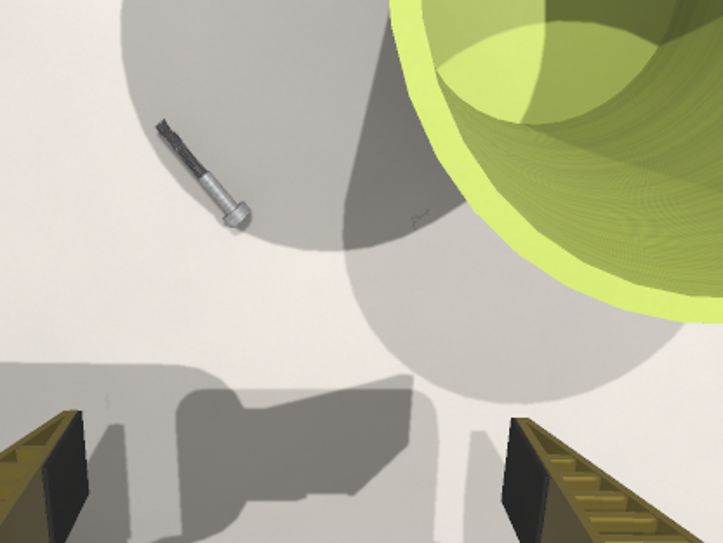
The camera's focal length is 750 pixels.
Between the surface at [704, 53] and the surface at [614, 420], which is nearer the lens?
=> surface at [704, 53]
Distance of the cup at pixel [640, 91] from the lens? (in inches)
=> 5.8
how far away is the bolt at pixel [205, 178] from the cup at pixel [640, 91]
(in inches)
=> 3.3
How far does the camera sit from the surface at [181, 357]? (in inches)
=> 6.4
